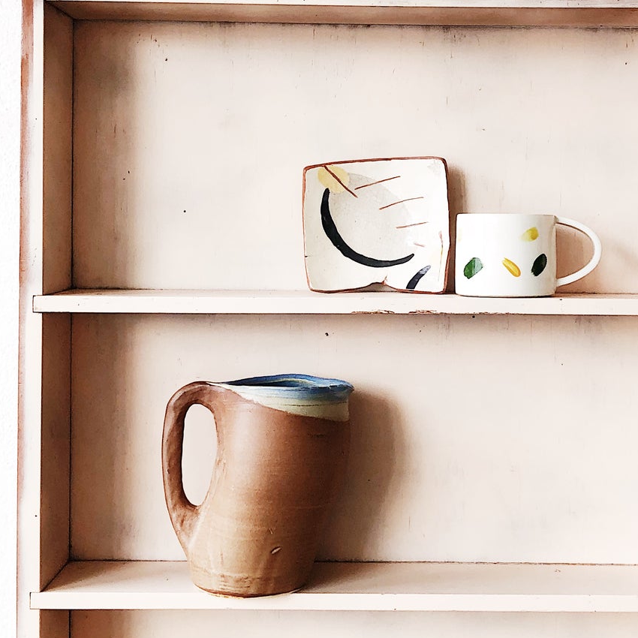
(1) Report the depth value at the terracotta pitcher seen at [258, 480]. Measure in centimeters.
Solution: Roughly 104.1 cm
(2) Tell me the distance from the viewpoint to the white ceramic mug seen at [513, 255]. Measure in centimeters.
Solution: Roughly 105.7 cm
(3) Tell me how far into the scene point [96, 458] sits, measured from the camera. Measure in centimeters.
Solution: Roughly 117.0 cm
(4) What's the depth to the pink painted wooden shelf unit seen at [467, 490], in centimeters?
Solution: Roughly 116.9 cm
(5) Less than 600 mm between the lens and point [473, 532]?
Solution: Nope
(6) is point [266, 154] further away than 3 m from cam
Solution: Nope
